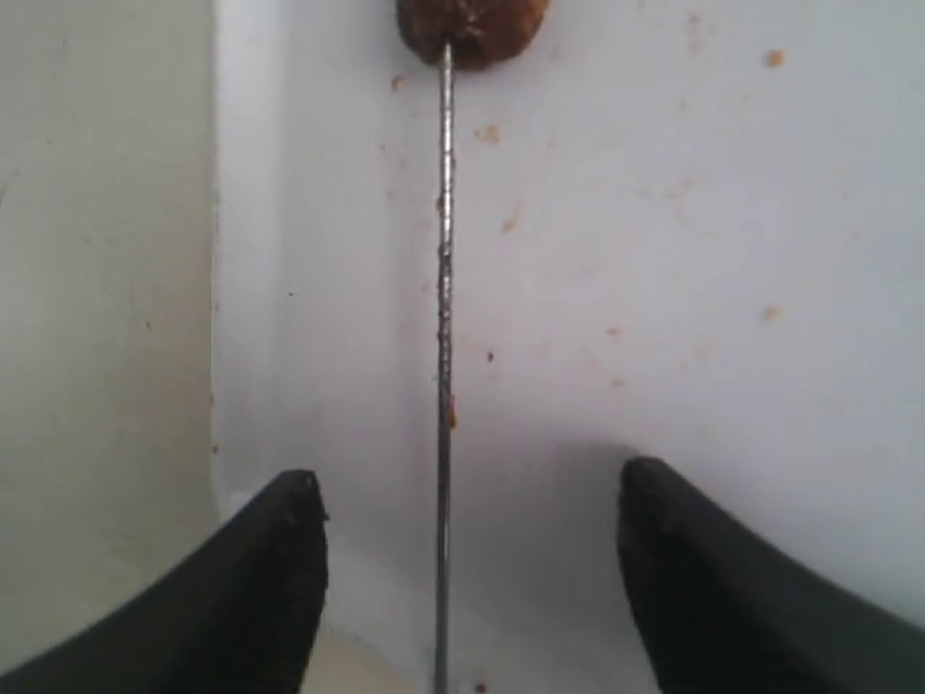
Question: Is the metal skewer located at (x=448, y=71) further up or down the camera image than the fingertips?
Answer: up

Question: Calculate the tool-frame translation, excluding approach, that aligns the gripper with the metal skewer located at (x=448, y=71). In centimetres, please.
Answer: 0.3 left; 7.0 up

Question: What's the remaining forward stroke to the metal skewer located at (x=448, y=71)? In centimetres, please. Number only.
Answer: 4.6

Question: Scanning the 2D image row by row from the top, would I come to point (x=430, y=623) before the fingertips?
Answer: no

